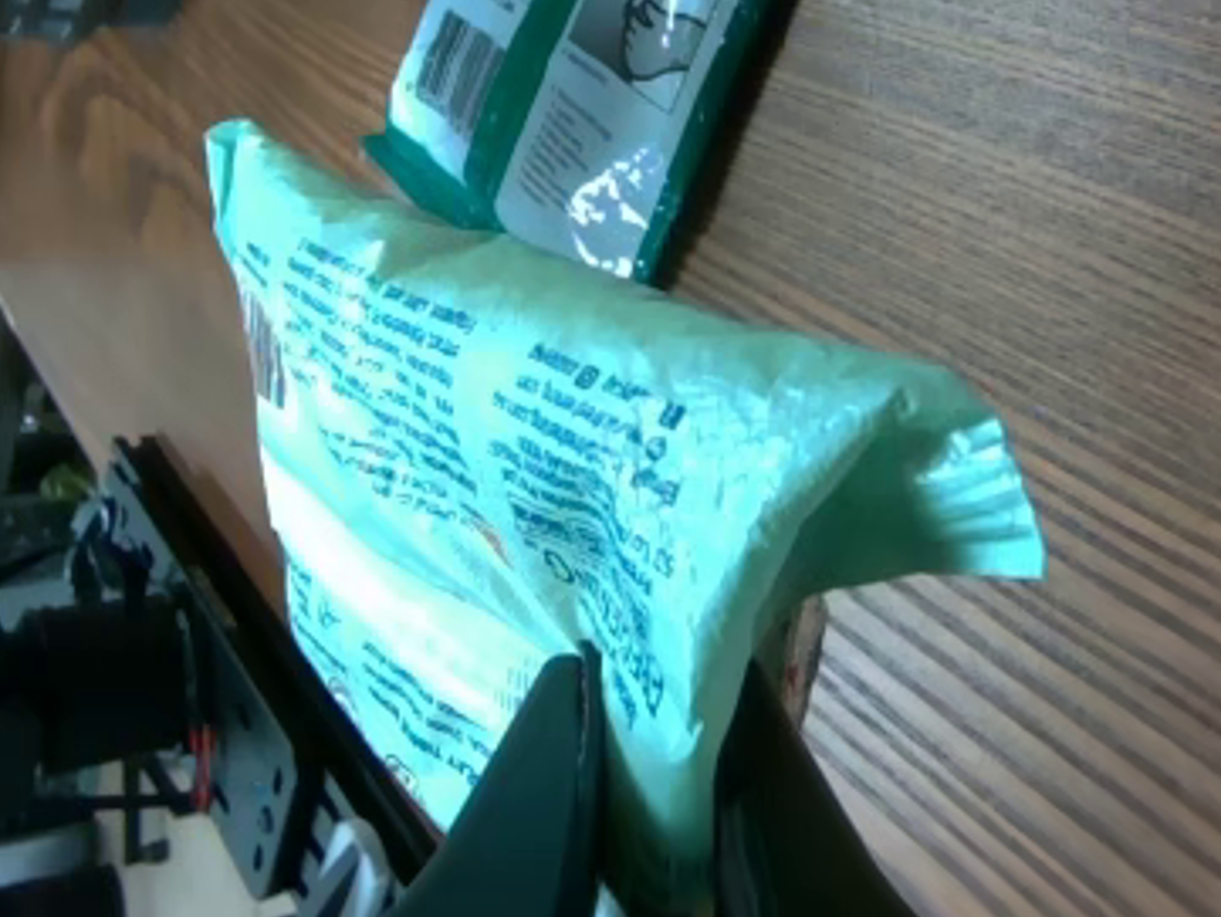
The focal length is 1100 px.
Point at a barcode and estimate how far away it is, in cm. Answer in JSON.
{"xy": [461, 59], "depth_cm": 34.5}
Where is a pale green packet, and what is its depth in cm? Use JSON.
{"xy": [583, 465], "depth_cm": 9.3}
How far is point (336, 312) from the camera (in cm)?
12.6
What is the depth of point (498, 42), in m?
0.331
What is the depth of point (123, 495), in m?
0.519
